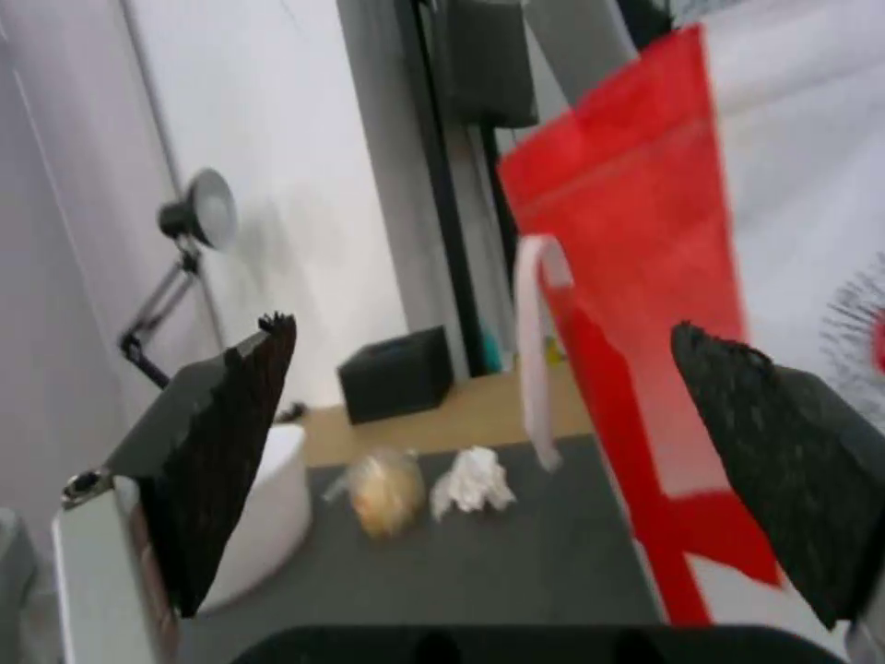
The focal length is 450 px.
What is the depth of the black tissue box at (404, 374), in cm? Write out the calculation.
Real size ~ 22.2 cm
Opposite edges: (343, 390), (451, 363)
Size in the image = sqrt((451 - 343)**2 + (390 - 363)**2) = 111 px
Depth = focal length * real size / size in the image = 450 * 22.2 / 111 = 90.0 cm
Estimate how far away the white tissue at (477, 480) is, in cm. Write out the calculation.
Real size ~ 8.7 cm
Opposite edges: (433, 487), (504, 476)
Size in the image = sqrt((504 - 433)**2 + (487 - 476)**2) = 72 px
Depth = focal length * real size / size in the image = 450 * 8.7 / 72 = 54.4 cm
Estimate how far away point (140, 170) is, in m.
1.10
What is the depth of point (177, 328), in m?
1.18
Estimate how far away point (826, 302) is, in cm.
15.1
